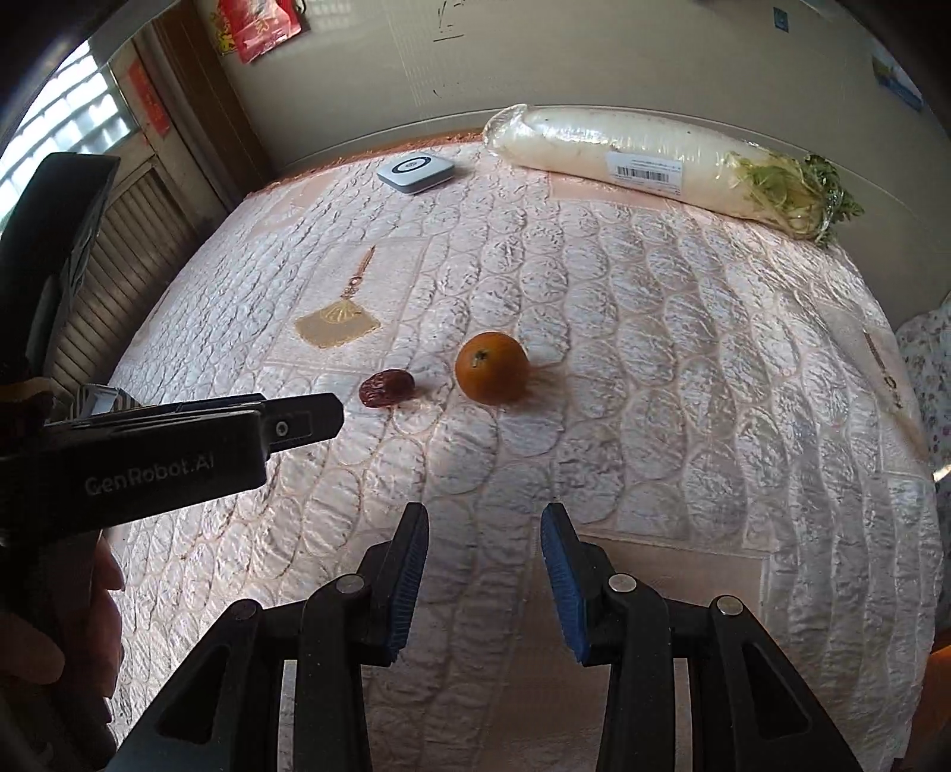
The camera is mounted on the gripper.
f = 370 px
Is the small orange near (x=490, y=363) skinnier than 0.63 in?
(A) No (B) Yes
(A)
If the red date near (x=384, y=389) had to go to where the small orange near (x=490, y=363) is, what would the move be in the camera's left/right, up/down and forward/back directions?
(A) right 2 in, up 0 in and back 1 in (B) left 2 in, up 0 in and back 1 in
(A)
